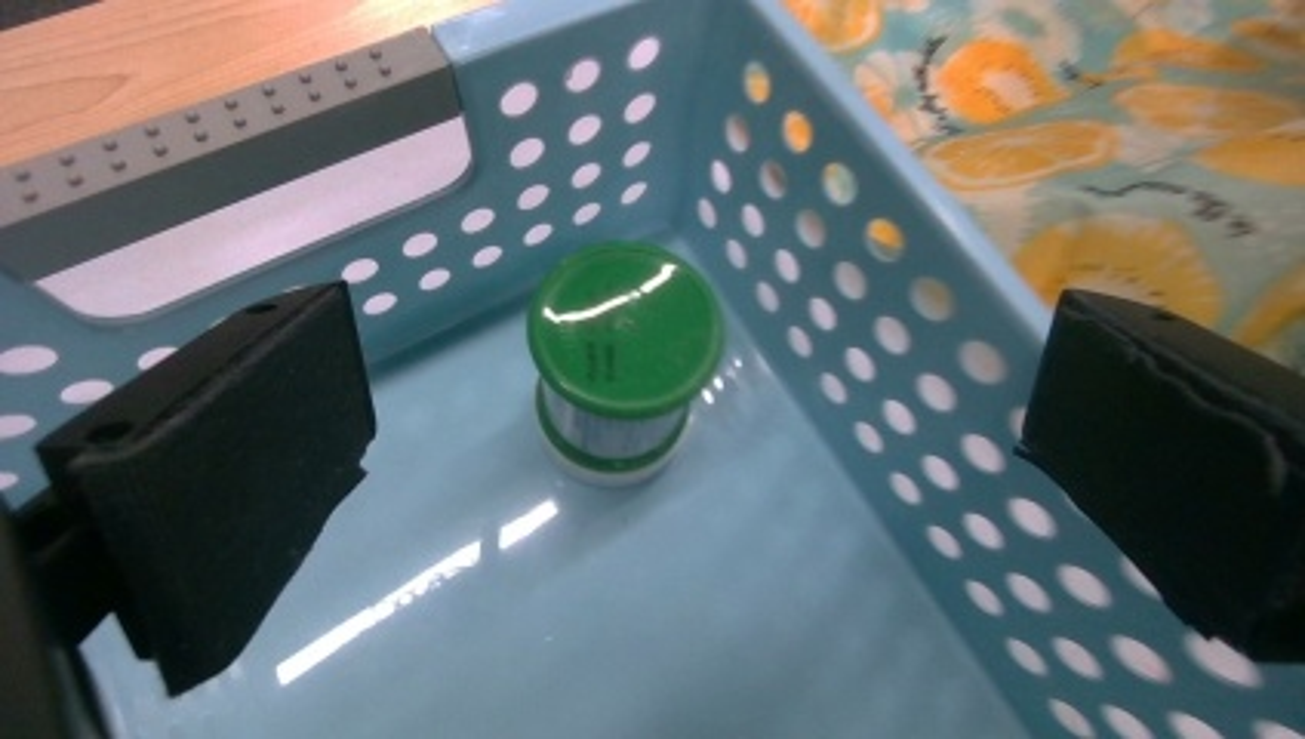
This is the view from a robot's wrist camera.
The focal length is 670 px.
Query: gripper aperture needed for the jar at (x=620, y=358) in millimeters? Roughly is fine.
Result: 37 mm
